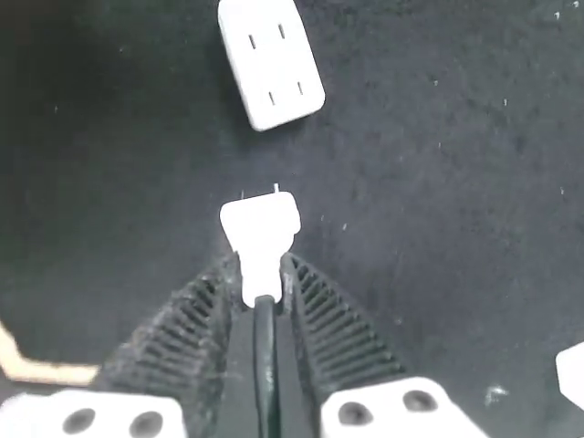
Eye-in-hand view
**Question:** Which object, point (77, 58) or point (432, 326), has more distance to the camera? Reply in plain English.
**Answer:** Point (432, 326) is farther.

**Question:** Which object, point (450, 392) or point (496, 65), has more distance to the camera? Reply in plain English.
**Answer:** Point (450, 392) is farther.

**Question:** Find the distance between point (442, 181) and the camera. Round it. Reply in plain English.
**Answer:** Maybe 20 cm.

**Question:** Need depth of point (406, 306) from the camera. Round it. Reply in plain English.
**Answer:** Approximately 21 cm.

**Question:** Work out how far point (438, 293) is from the camera's viewpoint. Round it. Reply in plain English.
**Answer:** About 21 cm.

**Question:** From point (438, 293), how far is point (496, 65)? Round it. Reply in plain English.
**Answer:** 11 cm or so.

**Question:** need distance point (406, 306) to point (77, 58)
Round it. Reply in plain English.
**Answer:** I'd say 19 cm.

